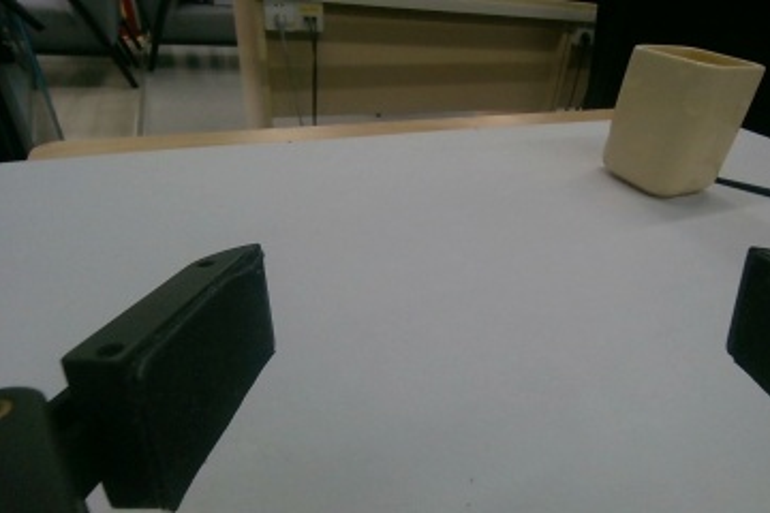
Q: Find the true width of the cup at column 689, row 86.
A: 9.9 centimeters or so.
